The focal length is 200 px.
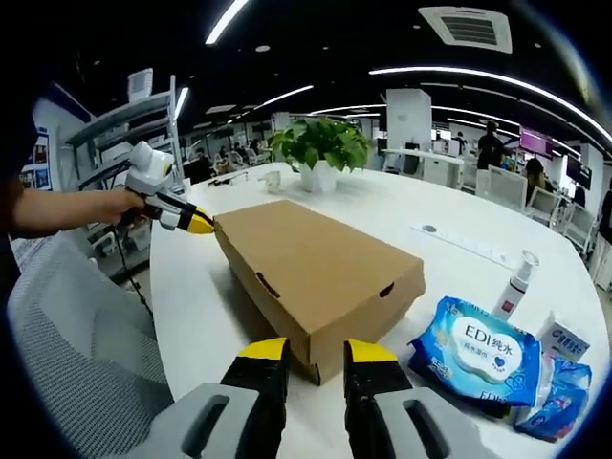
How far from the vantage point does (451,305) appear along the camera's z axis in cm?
20.4

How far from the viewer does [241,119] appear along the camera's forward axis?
213.32 inches

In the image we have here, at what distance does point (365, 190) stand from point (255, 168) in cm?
115.0

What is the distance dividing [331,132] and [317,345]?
2.203ft

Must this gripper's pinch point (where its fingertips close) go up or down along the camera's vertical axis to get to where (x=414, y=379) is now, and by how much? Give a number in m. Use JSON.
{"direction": "down", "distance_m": 0.089}

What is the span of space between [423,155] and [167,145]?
3497mm

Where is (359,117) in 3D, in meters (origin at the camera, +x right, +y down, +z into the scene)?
(1.360, -3.994, 5.260)

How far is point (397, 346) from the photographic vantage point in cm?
20.6

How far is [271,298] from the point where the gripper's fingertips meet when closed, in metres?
0.054

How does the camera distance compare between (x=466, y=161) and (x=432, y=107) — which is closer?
(x=466, y=161)

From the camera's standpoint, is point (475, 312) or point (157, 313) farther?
point (157, 313)

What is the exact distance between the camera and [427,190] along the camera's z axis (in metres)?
0.762

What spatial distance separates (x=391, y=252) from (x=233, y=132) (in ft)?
23.174

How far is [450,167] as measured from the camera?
7.876ft

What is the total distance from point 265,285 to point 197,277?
0.264 metres

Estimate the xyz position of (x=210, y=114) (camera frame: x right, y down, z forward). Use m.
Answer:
(-3.340, -4.219, 4.835)

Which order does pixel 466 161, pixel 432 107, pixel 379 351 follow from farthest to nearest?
pixel 432 107 > pixel 466 161 > pixel 379 351

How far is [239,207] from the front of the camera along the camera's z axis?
675 mm

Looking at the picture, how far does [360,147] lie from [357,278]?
685 mm

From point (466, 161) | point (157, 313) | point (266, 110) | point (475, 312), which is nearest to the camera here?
point (475, 312)

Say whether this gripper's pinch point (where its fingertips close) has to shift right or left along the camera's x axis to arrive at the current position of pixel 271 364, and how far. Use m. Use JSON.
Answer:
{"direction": "left", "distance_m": 0.031}

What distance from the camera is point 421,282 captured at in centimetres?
18.9

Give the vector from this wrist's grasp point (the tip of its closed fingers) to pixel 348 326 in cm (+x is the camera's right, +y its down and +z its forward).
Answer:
(1.3, 0.3, 0.8)

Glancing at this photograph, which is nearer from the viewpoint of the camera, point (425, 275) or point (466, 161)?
point (425, 275)

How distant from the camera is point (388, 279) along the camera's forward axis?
6.27 inches

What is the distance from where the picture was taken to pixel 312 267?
0.178 m

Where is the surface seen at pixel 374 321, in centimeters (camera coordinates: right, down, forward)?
(4.9, 6.4, 15.6)
